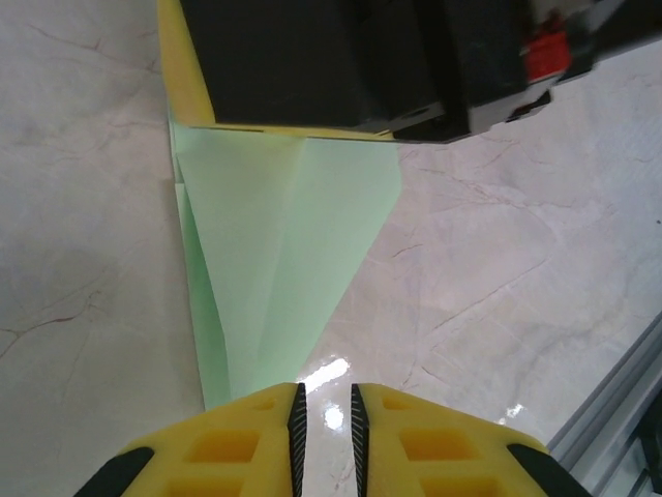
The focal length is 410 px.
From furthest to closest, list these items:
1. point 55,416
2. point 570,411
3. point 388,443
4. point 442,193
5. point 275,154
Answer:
point 570,411 → point 442,193 → point 275,154 → point 55,416 → point 388,443

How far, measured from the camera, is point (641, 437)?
11.16 inches

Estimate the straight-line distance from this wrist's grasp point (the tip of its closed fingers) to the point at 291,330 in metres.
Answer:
0.051

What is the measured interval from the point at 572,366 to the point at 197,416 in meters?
0.244

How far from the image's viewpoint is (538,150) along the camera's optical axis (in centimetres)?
23.8

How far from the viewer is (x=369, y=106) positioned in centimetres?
7.5

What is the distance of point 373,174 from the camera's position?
0.168 m

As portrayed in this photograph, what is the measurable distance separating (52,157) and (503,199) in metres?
0.200

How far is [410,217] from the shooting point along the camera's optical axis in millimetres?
177

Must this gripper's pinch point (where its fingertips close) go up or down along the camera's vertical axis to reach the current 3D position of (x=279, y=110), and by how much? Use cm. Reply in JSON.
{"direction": "up", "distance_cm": 6.3}

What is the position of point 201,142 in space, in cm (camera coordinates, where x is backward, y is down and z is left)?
(-12.9, -3.4, 4.0)

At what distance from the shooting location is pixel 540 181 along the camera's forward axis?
23.7 centimetres

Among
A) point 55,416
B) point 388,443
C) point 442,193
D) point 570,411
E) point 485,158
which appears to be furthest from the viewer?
point 570,411

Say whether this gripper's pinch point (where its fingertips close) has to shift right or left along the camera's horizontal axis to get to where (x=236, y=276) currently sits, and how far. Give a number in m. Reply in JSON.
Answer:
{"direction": "left", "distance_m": 0.030}

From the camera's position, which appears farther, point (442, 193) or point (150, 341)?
point (442, 193)

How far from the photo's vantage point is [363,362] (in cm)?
15.8

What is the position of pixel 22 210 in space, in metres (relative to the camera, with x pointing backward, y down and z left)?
(-0.103, -0.010, 0.077)

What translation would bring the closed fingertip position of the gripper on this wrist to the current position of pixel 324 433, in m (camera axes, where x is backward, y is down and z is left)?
(-0.053, 0.031, 0.001)

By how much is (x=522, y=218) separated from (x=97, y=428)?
0.216 meters

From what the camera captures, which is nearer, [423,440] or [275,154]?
[423,440]

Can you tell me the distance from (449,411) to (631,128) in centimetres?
34.7

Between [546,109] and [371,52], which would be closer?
[371,52]

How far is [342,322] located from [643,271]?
0.928 ft

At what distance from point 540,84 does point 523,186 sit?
18.0 centimetres

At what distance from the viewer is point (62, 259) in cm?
10.7

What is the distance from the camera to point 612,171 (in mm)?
291

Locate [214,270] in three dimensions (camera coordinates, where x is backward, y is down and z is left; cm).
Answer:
(-12.9, 0.7, 3.5)
